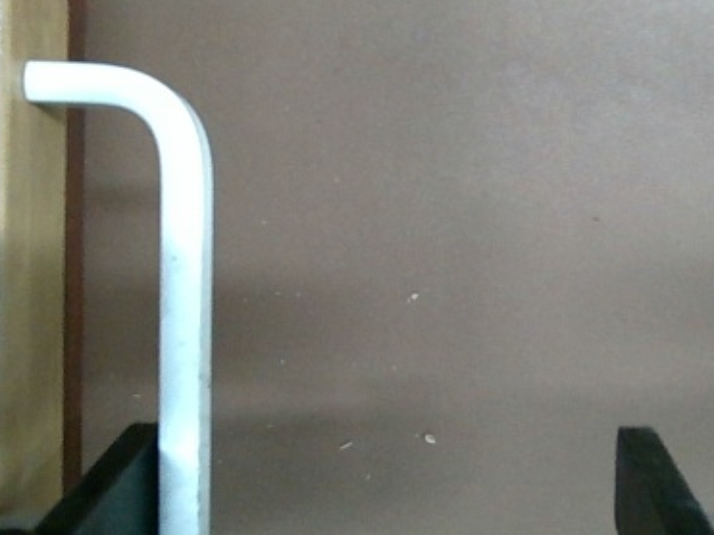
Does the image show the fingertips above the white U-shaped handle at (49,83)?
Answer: No
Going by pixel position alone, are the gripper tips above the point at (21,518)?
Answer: Yes
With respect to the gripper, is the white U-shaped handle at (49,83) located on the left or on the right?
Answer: Left
